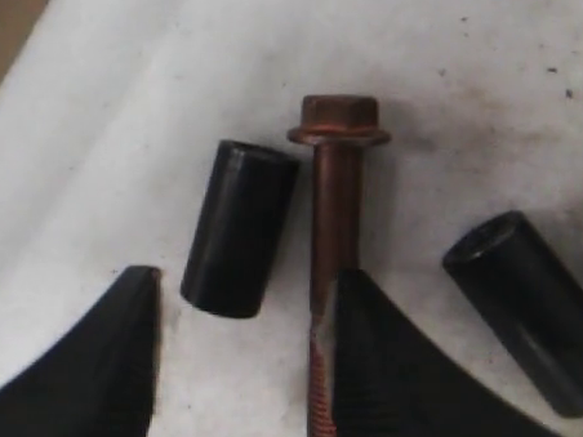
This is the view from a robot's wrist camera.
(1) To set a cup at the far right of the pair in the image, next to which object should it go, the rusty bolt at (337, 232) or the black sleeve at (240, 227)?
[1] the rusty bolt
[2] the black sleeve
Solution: 1
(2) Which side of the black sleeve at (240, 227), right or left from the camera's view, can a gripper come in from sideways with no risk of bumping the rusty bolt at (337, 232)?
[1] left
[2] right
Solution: 1
